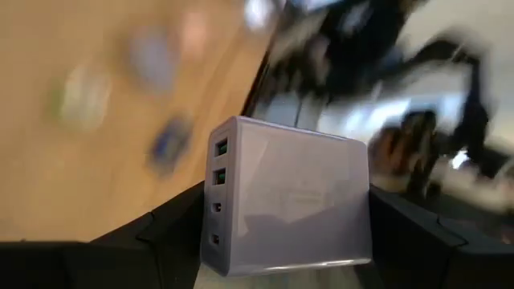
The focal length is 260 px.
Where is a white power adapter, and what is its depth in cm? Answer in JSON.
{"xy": [286, 216], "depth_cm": 8.0}
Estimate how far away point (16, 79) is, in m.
0.211
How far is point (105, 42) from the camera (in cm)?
27.6
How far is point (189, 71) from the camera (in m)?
0.383
